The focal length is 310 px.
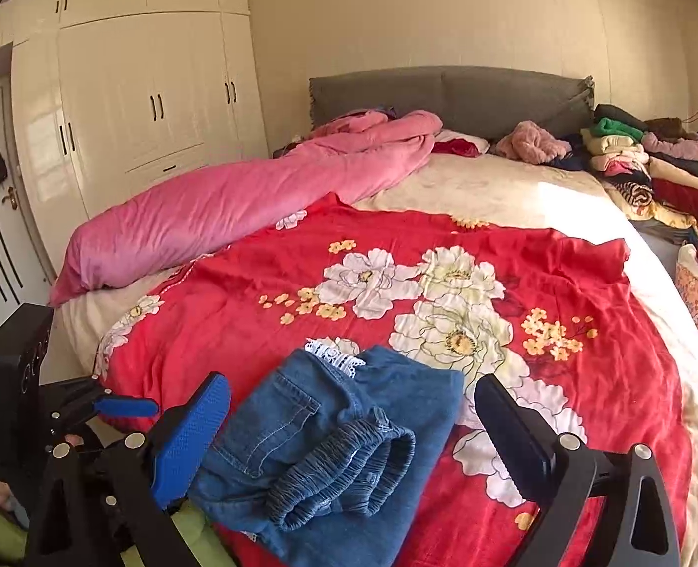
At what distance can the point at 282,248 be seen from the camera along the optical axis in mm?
563

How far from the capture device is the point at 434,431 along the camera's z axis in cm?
24.3

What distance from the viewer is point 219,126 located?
2.311m

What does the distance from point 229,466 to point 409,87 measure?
2.292 meters

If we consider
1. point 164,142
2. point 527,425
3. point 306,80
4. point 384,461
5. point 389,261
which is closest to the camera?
point 527,425

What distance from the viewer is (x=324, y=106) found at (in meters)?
2.157

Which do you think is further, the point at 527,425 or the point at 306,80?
the point at 306,80

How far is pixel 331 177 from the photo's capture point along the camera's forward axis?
837 millimetres

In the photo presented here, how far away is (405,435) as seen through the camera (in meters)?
0.219

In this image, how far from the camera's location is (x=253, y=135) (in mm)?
2703

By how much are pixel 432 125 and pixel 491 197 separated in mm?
950

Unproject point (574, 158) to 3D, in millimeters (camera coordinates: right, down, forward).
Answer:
(1225, -695, 1227)

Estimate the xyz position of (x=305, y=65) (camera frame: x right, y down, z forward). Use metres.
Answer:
(-0.395, -1.948, 2.200)

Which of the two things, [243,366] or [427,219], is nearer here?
[243,366]

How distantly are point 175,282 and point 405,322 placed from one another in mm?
473

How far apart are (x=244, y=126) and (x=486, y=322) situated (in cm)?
295.0

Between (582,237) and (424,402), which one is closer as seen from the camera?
(424,402)

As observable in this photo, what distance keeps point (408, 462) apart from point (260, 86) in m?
3.247

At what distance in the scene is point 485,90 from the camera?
1.572 meters

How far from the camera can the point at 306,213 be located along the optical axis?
0.769 metres

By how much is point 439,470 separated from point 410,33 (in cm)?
257.2

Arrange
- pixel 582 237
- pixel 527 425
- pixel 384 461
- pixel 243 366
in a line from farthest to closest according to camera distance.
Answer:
pixel 582 237, pixel 243 366, pixel 384 461, pixel 527 425

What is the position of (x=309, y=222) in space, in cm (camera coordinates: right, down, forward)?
(-9.9, -15.4, 75.3)
